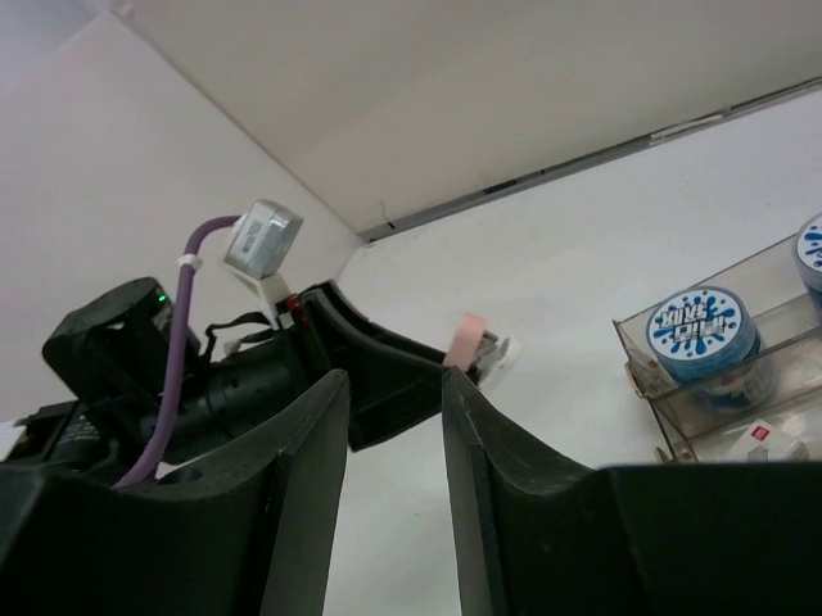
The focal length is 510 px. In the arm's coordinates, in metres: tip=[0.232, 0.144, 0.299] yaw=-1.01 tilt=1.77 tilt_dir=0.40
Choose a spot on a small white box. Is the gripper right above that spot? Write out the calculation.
Small white box: pixel (763, 443)
Where the gripper would land: below the picture
Offset right in the picture ≈ 0.078 m
Offset up in the picture ≈ 0.107 m
Picture right, in the arm's axes = (cos(yaw), sin(yaw)) = (cos(-1.01), sin(-1.01)) = (0.532, -0.847)
Picture up, in the arm's axes = (-sin(yaw), cos(yaw)) = (0.847, 0.532)
Move = offset right × picture right + offset up × picture up = 0.078 × (0.532, -0.847) + 0.107 × (0.847, 0.532) = (0.132, -0.009) m
New position = tip + move = (0.232, 0.144) + (0.132, -0.009) = (0.364, 0.135) m
Length of the move = √(0.132² + (-0.009)²) = 0.132 m
Lined up (within 0.02 m)? 0.132 ≥ 0.02, so no
